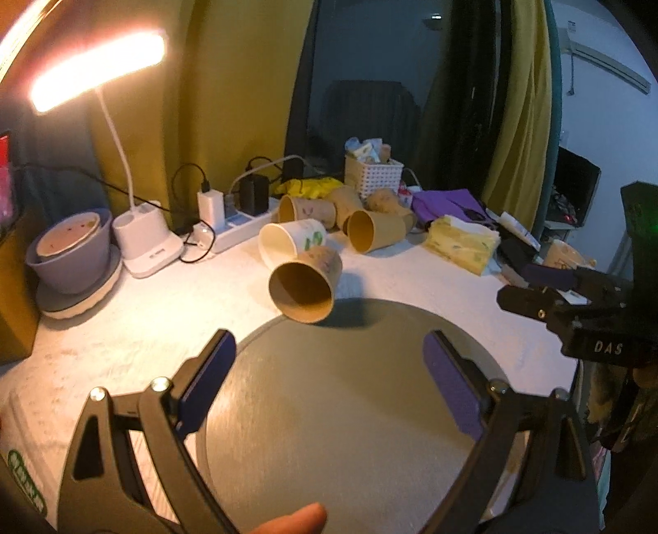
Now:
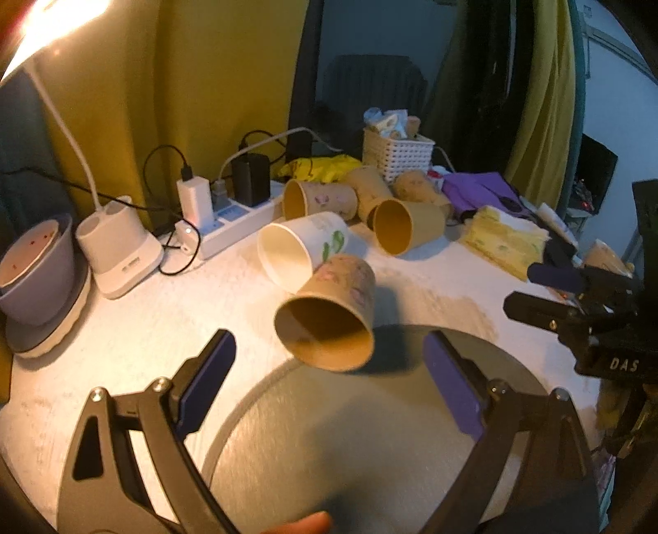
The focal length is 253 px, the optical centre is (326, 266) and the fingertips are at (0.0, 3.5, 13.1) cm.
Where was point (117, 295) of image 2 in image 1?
[144, 275]
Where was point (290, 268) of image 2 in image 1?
[281, 258]
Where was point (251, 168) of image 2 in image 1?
[255, 186]
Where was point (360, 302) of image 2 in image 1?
[327, 270]
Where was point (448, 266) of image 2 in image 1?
[407, 262]
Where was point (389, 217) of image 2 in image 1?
[359, 224]
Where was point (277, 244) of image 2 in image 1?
[273, 240]
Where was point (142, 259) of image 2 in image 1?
[166, 250]
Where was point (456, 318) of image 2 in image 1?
[409, 297]
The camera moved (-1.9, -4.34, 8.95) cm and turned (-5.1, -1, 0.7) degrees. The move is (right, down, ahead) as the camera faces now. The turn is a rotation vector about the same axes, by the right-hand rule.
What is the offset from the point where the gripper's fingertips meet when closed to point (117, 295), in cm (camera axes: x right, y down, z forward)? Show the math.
Match in image 1: (144, 275)
Lens distortion: too large to triangulate
Depth by eye ≈ 21.2 cm
Right of the camera ≈ -23.9 cm
Down from the camera ≈ 3.3 cm
From the fingertips = (right, down, depth) - fingertips = (-23.9, 3.3, 21.2) - (0.0, 3.5, 13.1) = (-23.9, -0.2, 8.1) cm
Between the fingers? no
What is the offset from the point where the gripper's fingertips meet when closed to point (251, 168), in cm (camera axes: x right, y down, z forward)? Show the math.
Match in image 1: (255, 186)
Lens distortion: small
Corrected for the turn = (255, 186) rotated by (5.1, 1, -0.7) degrees = (256, 162)
Parallax in y = 162 - 168 = -6 px, too small to triangulate
Depth by eye ≈ 29.3 cm
Right of the camera ≈ -9.5 cm
Down from the camera ≈ -12.5 cm
From the fingertips = (right, down, depth) - fingertips = (-9.5, -12.5, 29.3) - (0.0, 3.5, 13.1) = (-9.5, -16.0, 16.2) cm
Between the fingers? no
